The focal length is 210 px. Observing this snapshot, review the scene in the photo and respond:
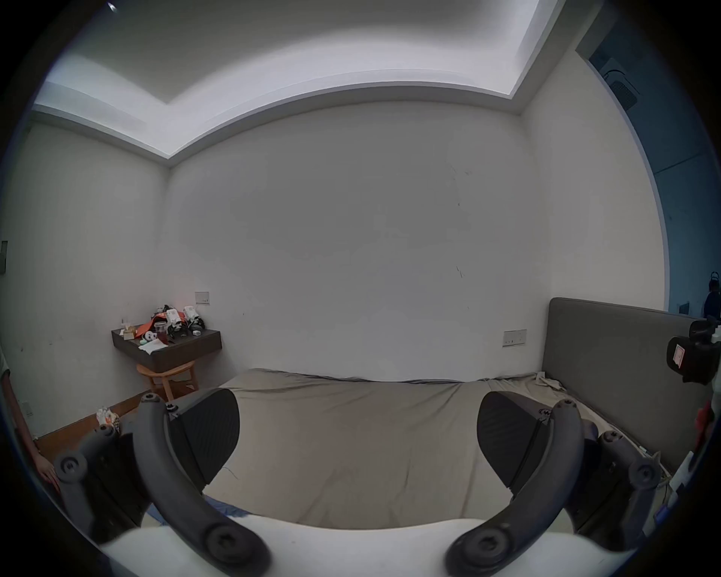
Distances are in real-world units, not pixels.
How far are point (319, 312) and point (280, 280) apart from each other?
31.8 centimetres

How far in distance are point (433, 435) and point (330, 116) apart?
1908 mm

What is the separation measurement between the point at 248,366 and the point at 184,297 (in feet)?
2.740

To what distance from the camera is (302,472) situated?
503 mm

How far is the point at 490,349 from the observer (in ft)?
3.595

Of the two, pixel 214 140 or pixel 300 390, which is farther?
pixel 214 140

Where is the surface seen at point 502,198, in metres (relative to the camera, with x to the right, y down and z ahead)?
(0.859, -0.553, 1.034)

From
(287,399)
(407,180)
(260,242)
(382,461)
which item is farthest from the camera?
(260,242)

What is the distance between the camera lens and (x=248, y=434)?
2.116 feet

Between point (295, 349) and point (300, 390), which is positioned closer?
point (300, 390)

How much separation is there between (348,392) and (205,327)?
4.042 ft

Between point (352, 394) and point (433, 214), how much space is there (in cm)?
108.2

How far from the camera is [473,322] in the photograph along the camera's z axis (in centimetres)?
110.7

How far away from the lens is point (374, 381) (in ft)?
3.958

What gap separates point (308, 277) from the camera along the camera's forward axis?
1.233 metres

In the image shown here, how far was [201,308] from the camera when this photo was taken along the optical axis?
1.381 metres

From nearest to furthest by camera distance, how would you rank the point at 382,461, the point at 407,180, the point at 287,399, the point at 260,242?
the point at 382,461 < the point at 287,399 < the point at 407,180 < the point at 260,242

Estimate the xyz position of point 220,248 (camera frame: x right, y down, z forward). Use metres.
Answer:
(-1.022, -0.295, 1.323)

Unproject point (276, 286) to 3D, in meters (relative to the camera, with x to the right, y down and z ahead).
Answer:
(-0.527, -0.020, 1.267)

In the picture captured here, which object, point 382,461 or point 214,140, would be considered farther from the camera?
point 214,140

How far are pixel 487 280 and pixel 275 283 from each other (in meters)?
1.269

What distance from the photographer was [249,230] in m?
1.278

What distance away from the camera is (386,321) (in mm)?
1179
